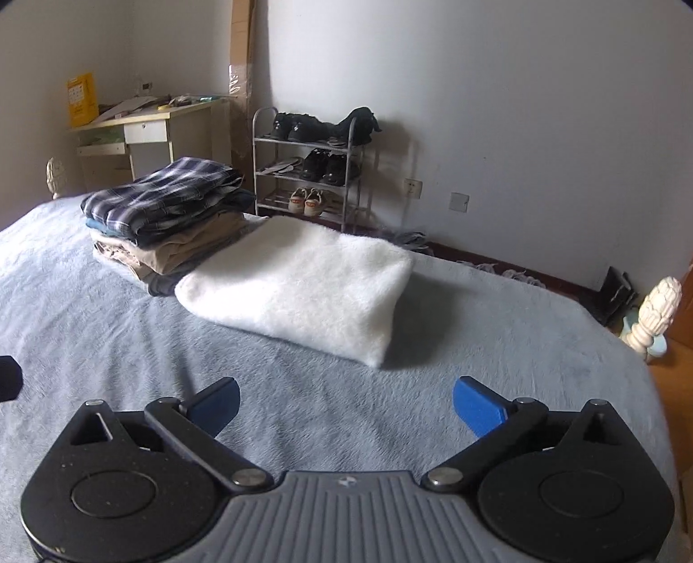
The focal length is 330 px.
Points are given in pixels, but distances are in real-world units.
Prompt: Length of the straight line joining the spot at (162, 359) and the spot at (501, 328)?
Response: 19.6 inches

Prompt: How far is the spot at (175, 47) away from the spot at (376, 245)?
Response: 69.1 inches

Prompt: Say the depth of the spot at (358, 154).
Response: 55.2 inches

Prompt: Estimate how far from the lens the spot at (501, 328) is.
Response: 19.1 inches

Prompt: Give me the depth of the spot at (376, 245).
Response: 20.9 inches

Prompt: the depth at the spot at (162, 359)?
Response: 14.6 inches

Prompt: Quick one: the spot at (252, 347) or the spot at (348, 183), which is farther out from the camera?
Response: The spot at (348, 183)

